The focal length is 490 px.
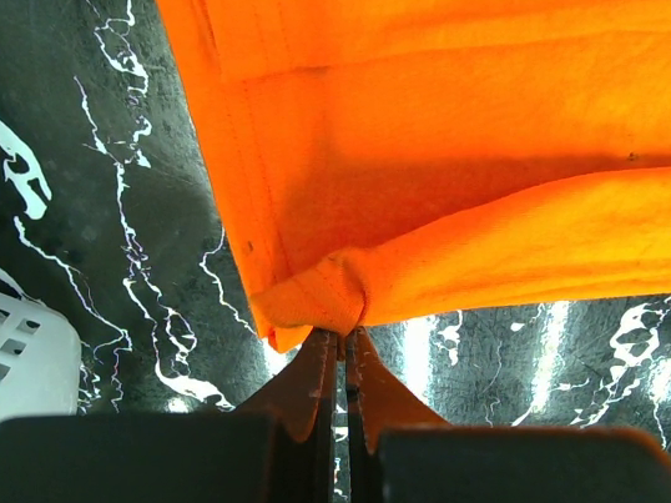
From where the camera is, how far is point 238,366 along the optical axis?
0.230 meters

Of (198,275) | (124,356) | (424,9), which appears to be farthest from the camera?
(124,356)

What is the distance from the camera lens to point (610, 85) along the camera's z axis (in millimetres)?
164

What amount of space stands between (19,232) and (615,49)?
220 mm

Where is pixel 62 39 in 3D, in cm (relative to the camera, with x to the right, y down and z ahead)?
(-8.1, -6.3, 14.8)

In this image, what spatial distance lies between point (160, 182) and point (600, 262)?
0.563ft

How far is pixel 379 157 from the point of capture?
6.85 inches

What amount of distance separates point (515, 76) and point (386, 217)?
0.065m

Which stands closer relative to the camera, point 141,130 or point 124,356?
point 141,130

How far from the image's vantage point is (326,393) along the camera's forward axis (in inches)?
3.48

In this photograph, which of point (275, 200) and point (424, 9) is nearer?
point (424, 9)

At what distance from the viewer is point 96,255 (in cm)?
19.1

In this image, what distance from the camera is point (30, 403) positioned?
0.155 meters

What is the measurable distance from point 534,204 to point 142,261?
0.496 ft

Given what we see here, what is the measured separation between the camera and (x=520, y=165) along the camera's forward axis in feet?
0.577

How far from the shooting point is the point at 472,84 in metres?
0.163

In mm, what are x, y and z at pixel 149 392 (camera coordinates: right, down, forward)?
(-92, 69, 238)

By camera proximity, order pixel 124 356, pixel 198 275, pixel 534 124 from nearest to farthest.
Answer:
pixel 534 124 < pixel 198 275 < pixel 124 356

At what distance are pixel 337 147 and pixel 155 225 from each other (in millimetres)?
74

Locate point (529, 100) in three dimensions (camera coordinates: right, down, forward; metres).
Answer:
(0.066, -0.052, 0.165)

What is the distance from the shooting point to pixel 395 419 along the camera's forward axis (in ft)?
0.248

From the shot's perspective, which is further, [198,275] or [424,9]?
[198,275]
